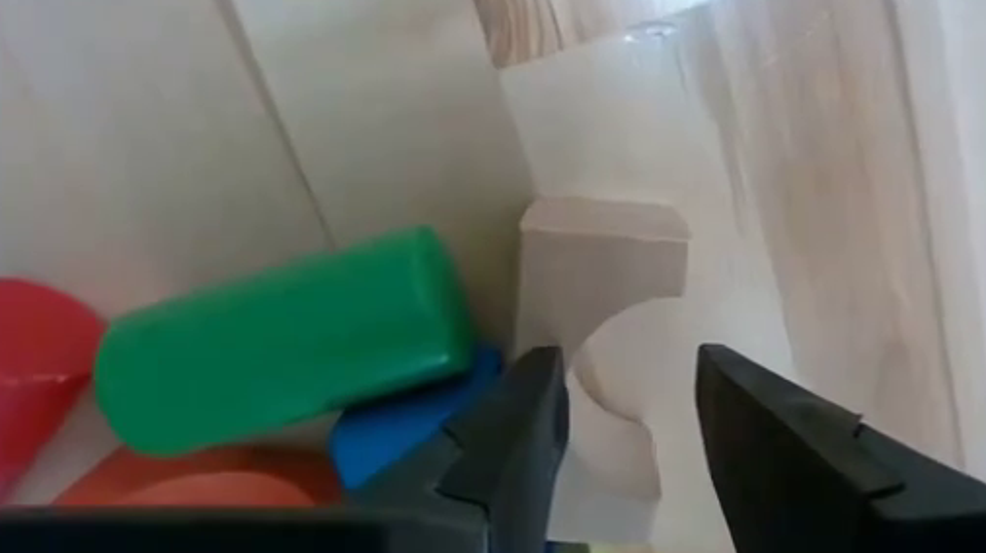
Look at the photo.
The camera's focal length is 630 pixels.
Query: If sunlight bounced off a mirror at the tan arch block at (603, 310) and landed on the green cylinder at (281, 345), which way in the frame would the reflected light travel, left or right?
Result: left
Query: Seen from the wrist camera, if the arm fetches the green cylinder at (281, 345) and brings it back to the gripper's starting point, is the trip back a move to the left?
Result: no
